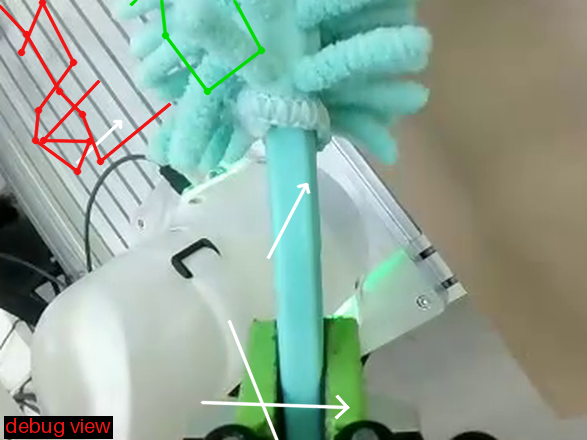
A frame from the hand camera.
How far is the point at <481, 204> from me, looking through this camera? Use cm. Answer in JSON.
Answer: {"estimate_cm": 28.3}
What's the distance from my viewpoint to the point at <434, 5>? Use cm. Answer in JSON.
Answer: {"estimate_cm": 25.9}
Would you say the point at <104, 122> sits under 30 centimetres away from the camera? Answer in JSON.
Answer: {"estimate": false}
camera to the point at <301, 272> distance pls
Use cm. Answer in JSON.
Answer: {"estimate_cm": 12.2}
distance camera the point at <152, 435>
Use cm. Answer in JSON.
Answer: {"estimate_cm": 29.0}
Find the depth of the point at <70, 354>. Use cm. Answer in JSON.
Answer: {"estimate_cm": 28.6}
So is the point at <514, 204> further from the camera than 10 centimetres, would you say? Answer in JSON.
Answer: {"estimate": true}
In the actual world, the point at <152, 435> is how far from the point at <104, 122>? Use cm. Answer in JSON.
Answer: {"estimate_cm": 39.8}
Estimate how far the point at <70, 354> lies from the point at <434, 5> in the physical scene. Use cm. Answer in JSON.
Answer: {"estimate_cm": 24.4}
